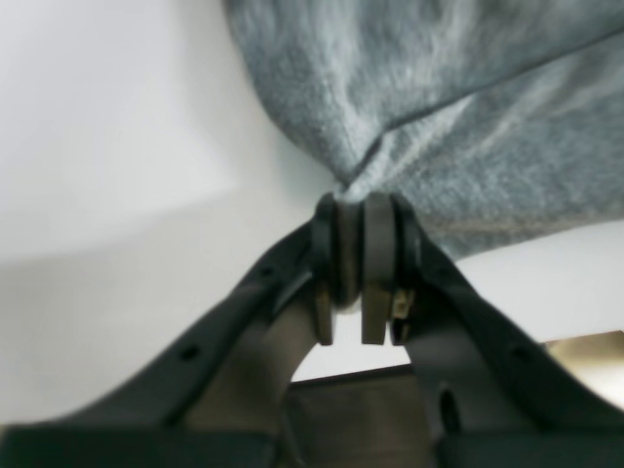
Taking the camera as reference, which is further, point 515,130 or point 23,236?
point 23,236

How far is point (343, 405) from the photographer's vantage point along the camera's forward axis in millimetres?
594

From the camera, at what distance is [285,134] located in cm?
12.9

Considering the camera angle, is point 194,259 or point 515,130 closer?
point 515,130

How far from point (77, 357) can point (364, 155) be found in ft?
0.58

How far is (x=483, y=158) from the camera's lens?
117 millimetres

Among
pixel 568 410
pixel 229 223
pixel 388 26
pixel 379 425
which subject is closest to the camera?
pixel 568 410

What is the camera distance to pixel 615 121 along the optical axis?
108 mm

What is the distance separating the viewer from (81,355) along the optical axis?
0.626 ft

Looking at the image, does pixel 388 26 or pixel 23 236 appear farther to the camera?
pixel 23 236

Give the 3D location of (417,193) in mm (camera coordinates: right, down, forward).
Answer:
(37, -14, 121)

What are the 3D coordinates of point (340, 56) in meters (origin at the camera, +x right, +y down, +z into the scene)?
(0.009, -0.056, 0.111)

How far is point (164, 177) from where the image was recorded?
0.14 meters

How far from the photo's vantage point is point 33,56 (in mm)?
136

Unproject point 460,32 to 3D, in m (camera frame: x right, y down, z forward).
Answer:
(0.047, -0.064, 0.106)

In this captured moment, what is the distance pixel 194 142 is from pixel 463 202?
10.0cm

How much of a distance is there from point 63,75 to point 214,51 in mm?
56

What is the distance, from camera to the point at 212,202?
0.479 ft

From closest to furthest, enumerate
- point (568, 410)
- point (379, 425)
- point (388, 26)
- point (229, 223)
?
1. point (568, 410)
2. point (388, 26)
3. point (229, 223)
4. point (379, 425)

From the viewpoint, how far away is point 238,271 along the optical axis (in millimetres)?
156

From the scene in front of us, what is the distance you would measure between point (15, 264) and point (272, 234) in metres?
0.12

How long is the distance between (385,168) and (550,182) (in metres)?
0.06

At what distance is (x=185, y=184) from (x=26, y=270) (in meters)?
0.09
